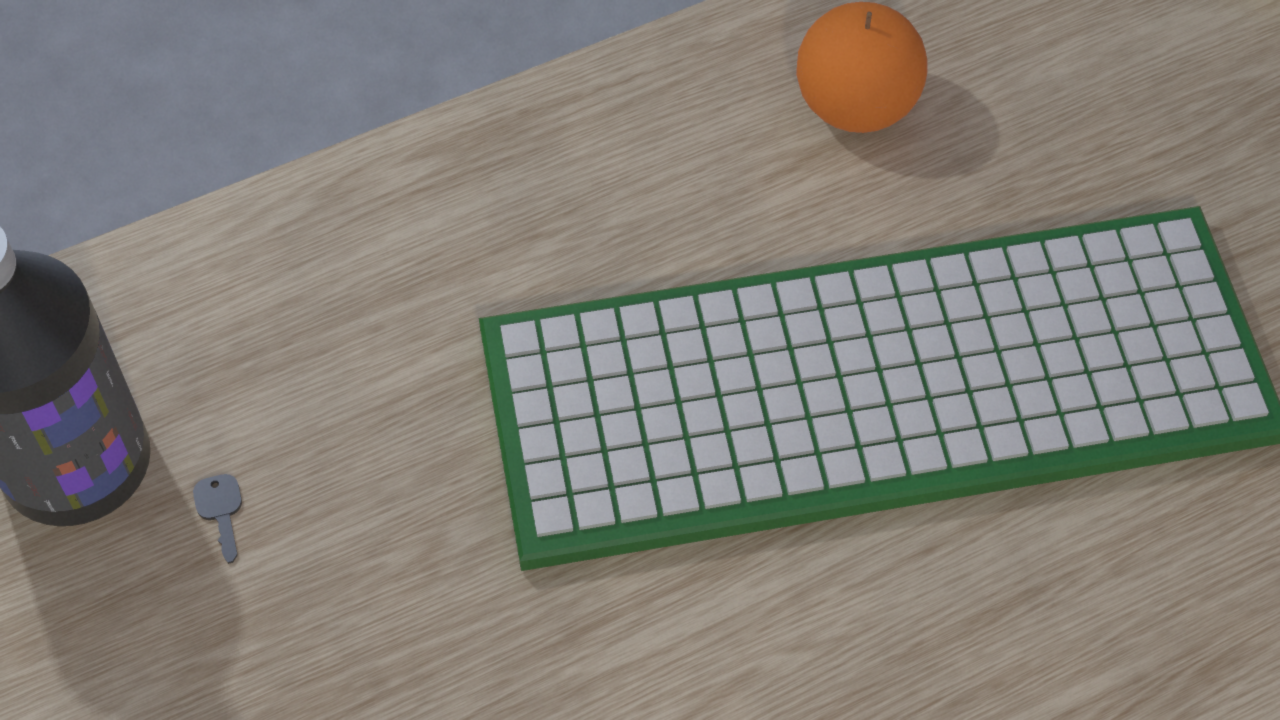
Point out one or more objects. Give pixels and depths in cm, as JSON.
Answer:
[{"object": "key", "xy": [220, 508], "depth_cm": 90.9}]

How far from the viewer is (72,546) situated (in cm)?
90.2

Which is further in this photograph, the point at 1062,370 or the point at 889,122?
the point at 889,122

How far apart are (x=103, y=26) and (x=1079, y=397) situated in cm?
164.6

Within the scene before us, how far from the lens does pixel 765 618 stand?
2.897 ft

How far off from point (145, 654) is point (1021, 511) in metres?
0.40

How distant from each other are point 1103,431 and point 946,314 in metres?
0.09

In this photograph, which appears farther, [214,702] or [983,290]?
[983,290]

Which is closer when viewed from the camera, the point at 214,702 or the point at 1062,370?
the point at 214,702

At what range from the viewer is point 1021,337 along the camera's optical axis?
939mm

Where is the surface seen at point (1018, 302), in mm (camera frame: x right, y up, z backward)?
(179, 27, -949)

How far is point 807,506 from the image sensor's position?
35.29 inches

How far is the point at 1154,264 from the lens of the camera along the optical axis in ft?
3.15

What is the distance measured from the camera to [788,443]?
0.91m

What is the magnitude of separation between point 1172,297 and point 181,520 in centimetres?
47.4

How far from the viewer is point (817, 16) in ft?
3.49

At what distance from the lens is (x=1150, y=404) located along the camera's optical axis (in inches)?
36.22

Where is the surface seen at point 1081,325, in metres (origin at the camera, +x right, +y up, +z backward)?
(0.208, 0.016, -0.943)
